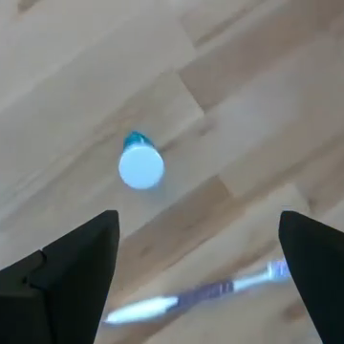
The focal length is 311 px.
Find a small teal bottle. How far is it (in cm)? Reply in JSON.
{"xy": [141, 166], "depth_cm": 15.6}
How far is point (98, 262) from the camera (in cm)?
8.4
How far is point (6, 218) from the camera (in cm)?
23.9
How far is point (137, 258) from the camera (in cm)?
25.7
